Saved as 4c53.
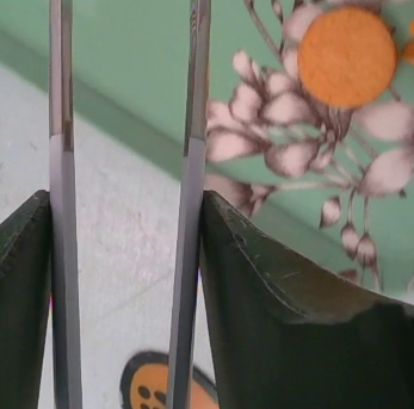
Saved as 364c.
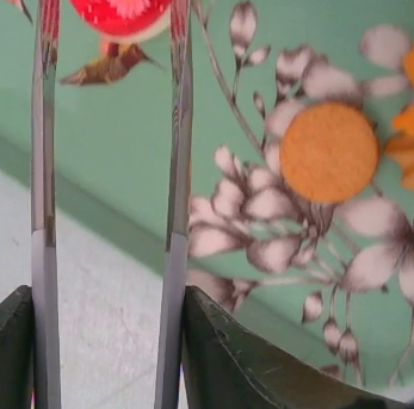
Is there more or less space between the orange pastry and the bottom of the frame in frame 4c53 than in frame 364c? more
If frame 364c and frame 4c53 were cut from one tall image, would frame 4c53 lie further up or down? down
